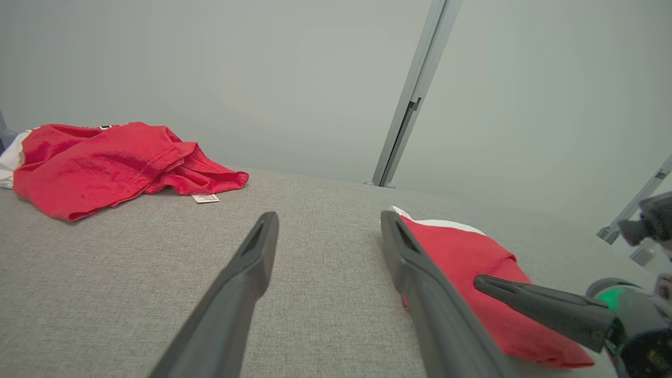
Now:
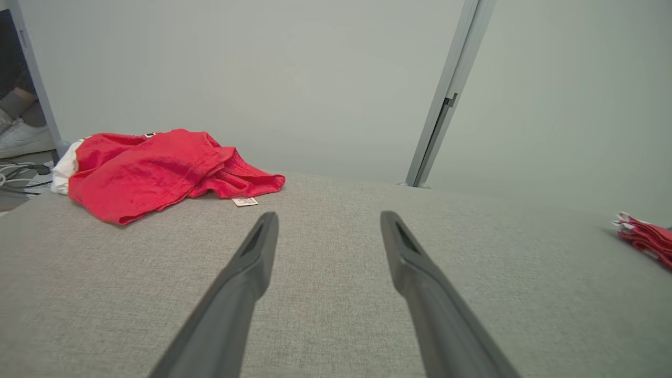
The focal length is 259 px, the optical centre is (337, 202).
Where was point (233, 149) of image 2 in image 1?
[194, 144]
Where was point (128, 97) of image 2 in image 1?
[83, 86]
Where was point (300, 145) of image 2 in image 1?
[267, 142]
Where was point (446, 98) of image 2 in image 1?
[410, 102]
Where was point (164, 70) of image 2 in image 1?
[122, 59]
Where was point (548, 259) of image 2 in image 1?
hidden
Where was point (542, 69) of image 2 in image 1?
[498, 79]
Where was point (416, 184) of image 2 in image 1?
[381, 183]
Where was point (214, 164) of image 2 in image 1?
[174, 159]
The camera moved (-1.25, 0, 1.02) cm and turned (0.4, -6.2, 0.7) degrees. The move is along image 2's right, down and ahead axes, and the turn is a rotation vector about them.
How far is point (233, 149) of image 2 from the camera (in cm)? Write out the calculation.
Same point in image 1: (194, 144)
Lens distortion: small
Corrected for the turn = (194, 144) rotated by (-0.4, 6.2, -0.7) degrees = (228, 150)
Parallax in x = 228 − 233 = -5 px, too small to triangulate
Estimated depth ≈ 36.5 cm
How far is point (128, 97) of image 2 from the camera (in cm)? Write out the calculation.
Same point in image 1: (83, 86)
Lens distortion: too large to triangulate
Estimated depth ≈ 61.6 cm
